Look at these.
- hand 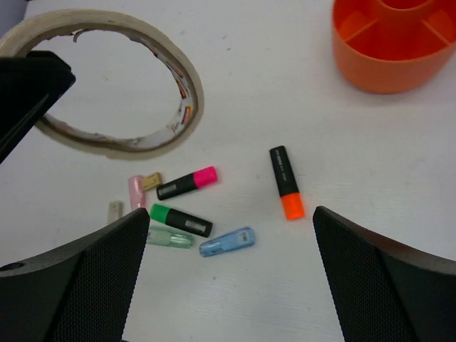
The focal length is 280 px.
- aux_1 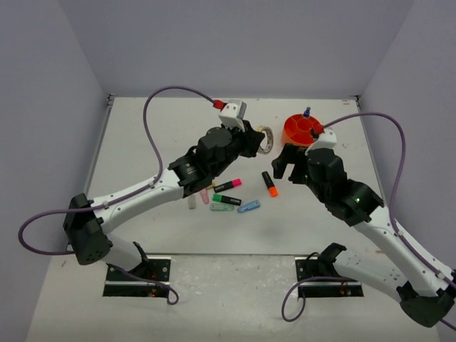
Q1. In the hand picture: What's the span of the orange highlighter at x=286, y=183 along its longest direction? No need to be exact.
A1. ~104 millimeters

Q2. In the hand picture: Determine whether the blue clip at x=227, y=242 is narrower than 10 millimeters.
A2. Nope

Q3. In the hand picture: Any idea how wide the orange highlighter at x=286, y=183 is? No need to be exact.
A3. ~24 millimeters

